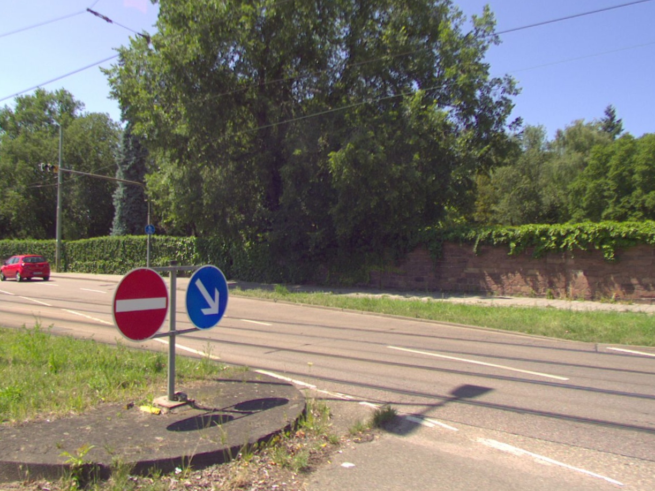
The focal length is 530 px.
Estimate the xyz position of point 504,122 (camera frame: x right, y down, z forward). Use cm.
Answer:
(717, -492, 2294)

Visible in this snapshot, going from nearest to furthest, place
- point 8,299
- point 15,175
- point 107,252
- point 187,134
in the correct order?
point 8,299
point 187,134
point 107,252
point 15,175

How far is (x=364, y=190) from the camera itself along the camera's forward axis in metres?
20.7

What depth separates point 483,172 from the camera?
2443 centimetres

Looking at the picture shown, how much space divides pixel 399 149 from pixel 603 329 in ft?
38.3

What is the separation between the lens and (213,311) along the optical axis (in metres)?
15.1

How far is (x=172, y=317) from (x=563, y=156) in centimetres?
6618

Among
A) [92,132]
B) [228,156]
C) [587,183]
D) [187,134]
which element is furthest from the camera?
[587,183]

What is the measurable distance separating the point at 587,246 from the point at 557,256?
99cm

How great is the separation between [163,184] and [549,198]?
167ft

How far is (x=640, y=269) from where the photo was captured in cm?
1765

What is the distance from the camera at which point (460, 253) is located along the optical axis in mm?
20765

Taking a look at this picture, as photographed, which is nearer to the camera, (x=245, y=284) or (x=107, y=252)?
(x=245, y=284)

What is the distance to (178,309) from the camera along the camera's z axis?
15454mm

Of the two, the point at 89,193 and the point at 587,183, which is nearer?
the point at 89,193

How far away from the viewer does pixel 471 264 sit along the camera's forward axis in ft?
67.4

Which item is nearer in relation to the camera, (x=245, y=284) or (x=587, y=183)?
(x=245, y=284)

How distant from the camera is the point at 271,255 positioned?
80.3 ft

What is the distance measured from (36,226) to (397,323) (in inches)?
1690

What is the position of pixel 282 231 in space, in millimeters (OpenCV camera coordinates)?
(-2008, -621, 23262)

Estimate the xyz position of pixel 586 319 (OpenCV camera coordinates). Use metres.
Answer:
(5.66, 1.58, 12.63)

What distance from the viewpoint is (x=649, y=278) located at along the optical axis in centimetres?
1753

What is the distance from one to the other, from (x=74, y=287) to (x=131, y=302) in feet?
32.1
